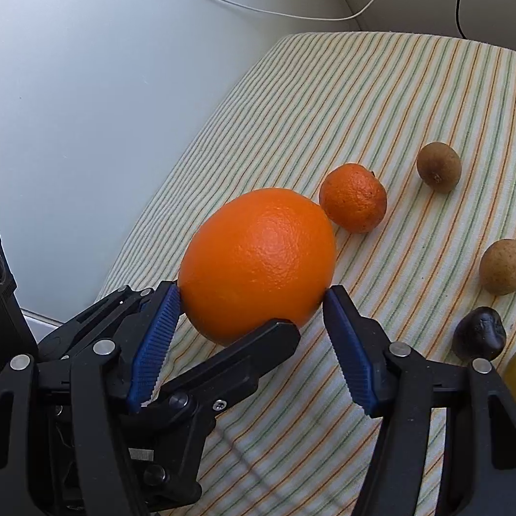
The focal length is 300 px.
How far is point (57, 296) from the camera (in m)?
0.288
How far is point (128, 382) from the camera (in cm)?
6.1
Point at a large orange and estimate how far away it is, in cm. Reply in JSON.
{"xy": [261, 260], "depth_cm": 10.1}
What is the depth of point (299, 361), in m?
0.145
